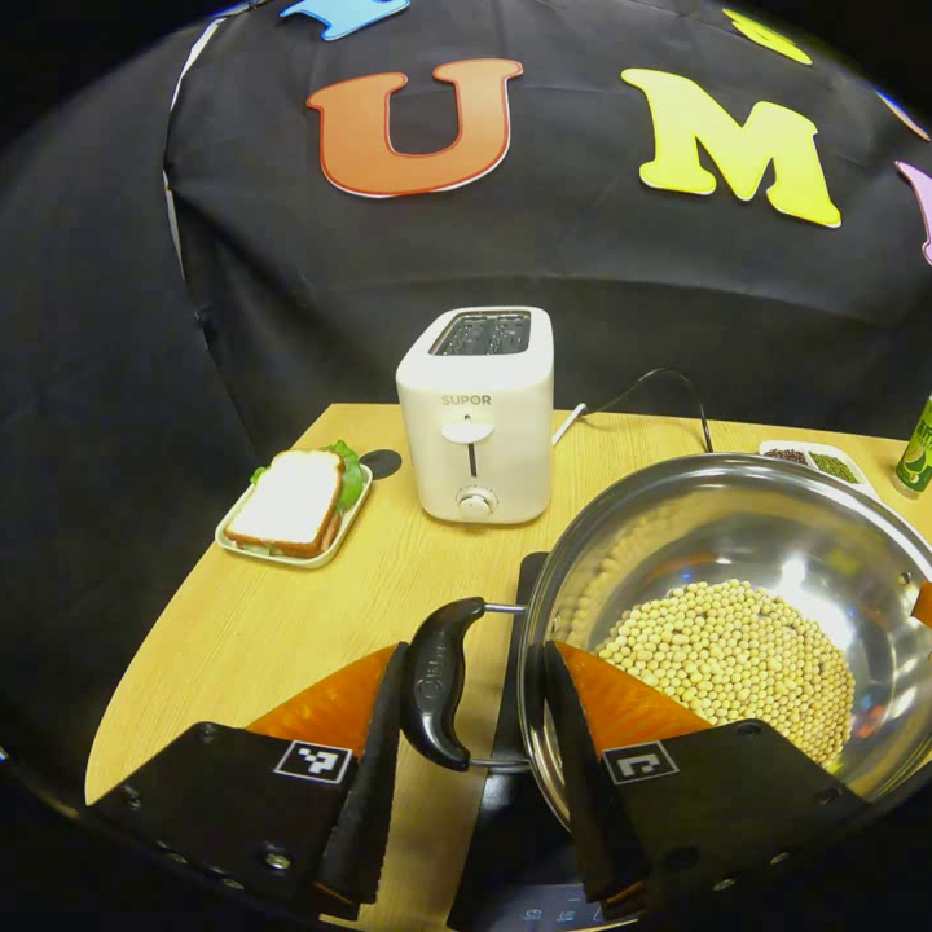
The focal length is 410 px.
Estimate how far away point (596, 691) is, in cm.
10.4
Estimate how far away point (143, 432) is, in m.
0.454
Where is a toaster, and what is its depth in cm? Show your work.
Pixel: (477, 413)
Edge pixels: (403, 415), (553, 415)
Span in the image = 553 - 403 = 150 px
Real span ≈ 10.7 cm
Distance = focal length * real span / span in the image = 410 * 10.7 / 150 = 29.2 cm
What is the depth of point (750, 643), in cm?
18.5
